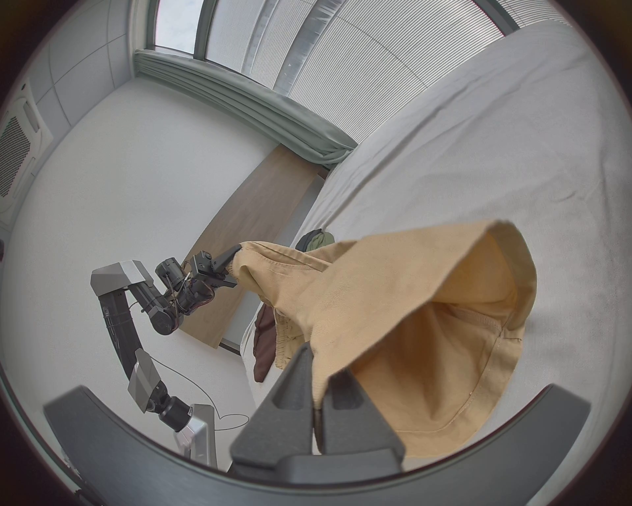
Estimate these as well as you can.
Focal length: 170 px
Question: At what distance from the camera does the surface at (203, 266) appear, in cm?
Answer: The surface at (203, 266) sits about 29.2 centimeters away.

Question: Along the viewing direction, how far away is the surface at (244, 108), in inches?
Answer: I'd say 39.0 inches.

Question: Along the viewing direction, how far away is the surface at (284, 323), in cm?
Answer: It's 34.1 centimeters away.

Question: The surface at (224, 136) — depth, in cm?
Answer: 107.0 centimeters or so.

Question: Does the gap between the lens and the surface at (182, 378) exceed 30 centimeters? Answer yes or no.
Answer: yes

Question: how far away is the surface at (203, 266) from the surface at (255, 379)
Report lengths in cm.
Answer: Approximately 36.3 centimeters.

